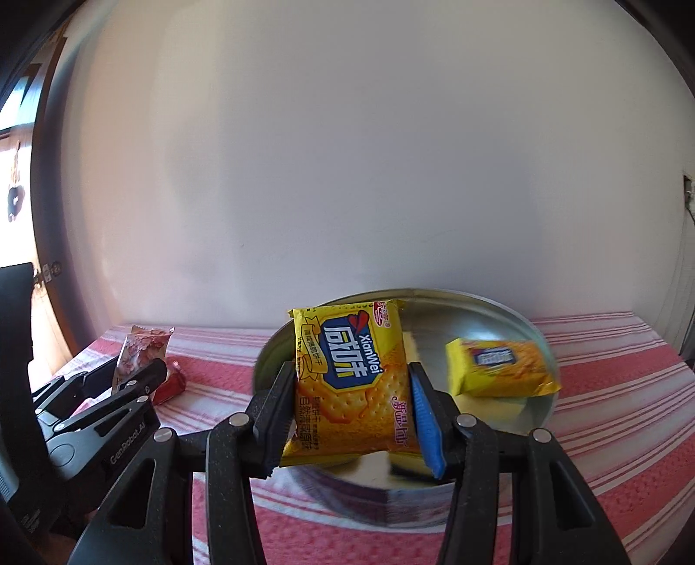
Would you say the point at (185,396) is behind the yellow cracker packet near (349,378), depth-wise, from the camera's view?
Yes.

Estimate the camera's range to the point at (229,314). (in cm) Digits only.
45.6

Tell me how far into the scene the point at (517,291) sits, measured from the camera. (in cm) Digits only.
36.1

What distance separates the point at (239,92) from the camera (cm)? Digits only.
29.4

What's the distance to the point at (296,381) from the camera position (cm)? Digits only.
10.3

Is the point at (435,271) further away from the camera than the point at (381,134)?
Yes.

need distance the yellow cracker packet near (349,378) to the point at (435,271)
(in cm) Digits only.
30.1

